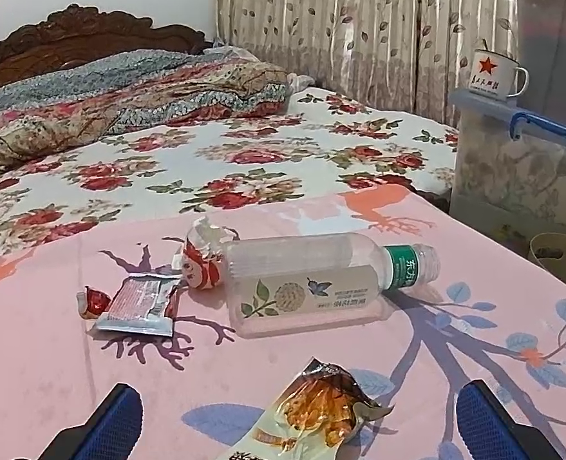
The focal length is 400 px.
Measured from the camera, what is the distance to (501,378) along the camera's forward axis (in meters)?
0.272

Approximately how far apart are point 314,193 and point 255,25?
1.717 metres

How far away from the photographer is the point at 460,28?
1.215m

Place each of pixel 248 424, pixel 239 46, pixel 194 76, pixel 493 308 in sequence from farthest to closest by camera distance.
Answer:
1. pixel 239 46
2. pixel 194 76
3. pixel 493 308
4. pixel 248 424

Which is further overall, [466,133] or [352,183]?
[352,183]

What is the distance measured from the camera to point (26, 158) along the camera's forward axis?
112.1 centimetres

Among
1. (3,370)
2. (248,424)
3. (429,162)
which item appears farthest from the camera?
(429,162)

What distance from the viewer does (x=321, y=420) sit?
220mm

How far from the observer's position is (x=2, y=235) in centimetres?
64.1

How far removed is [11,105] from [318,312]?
1.846 m

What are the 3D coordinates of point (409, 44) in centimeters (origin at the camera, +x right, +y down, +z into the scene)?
(48.9, -76.0, 140.7)

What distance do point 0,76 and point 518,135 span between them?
2.295 metres

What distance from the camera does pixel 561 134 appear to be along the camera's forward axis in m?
0.517

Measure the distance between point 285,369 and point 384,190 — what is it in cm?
45.5

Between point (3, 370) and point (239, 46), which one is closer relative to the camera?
point (3, 370)

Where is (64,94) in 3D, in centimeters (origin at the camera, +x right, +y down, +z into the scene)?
(-104.6, -68.0, 161.5)

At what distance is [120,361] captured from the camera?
28.2 cm

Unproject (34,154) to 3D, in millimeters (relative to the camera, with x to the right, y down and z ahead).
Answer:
(-841, -282, 1138)

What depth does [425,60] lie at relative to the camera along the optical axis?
138.0cm

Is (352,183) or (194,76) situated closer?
(352,183)

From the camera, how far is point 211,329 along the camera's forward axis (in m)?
0.325

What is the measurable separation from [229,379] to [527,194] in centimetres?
62.6

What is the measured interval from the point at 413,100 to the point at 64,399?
62.19 inches
